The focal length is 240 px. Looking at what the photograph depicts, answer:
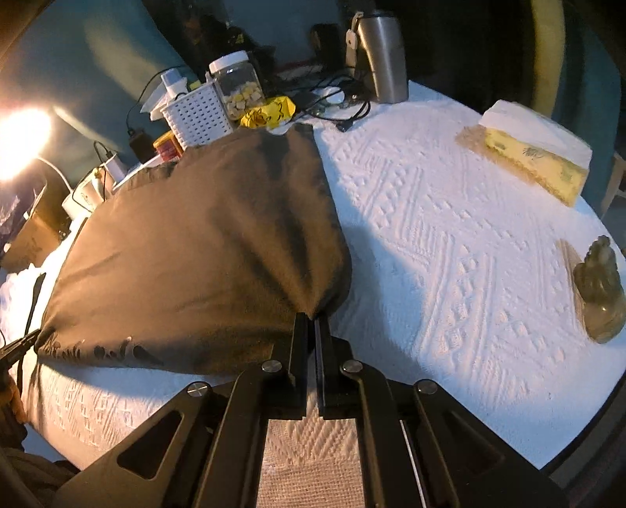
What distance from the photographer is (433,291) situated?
127mm

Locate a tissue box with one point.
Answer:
[536,156]

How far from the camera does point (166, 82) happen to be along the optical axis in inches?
11.00

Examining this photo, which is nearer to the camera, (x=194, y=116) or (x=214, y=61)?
(x=214, y=61)

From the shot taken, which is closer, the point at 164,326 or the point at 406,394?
the point at 406,394

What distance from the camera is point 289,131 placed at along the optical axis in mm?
277

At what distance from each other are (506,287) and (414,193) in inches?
4.08

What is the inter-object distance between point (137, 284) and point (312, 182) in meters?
0.182

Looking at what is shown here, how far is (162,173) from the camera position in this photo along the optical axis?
0.304m

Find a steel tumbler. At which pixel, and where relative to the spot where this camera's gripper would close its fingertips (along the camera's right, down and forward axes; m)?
(381, 58), offset (0.105, -0.323, 0.125)

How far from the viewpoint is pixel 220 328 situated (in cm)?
13.3

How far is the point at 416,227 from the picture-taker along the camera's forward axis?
158 mm

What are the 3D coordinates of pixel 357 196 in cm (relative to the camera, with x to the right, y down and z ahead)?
(4.0, -4.8, 19.3)

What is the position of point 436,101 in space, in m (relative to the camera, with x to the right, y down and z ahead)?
(0.206, -0.249, 0.294)

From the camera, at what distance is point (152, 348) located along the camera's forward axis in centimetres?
12.7

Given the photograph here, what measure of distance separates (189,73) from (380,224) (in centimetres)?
43.4

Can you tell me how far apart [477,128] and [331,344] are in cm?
31.5

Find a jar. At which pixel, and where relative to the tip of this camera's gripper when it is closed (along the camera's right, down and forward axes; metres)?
[236,88], offset (-0.115, -0.298, 0.172)

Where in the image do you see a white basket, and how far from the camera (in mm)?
(195, 113), 308 mm

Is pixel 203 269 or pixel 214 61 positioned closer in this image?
pixel 203 269

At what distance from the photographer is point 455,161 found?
19.2cm
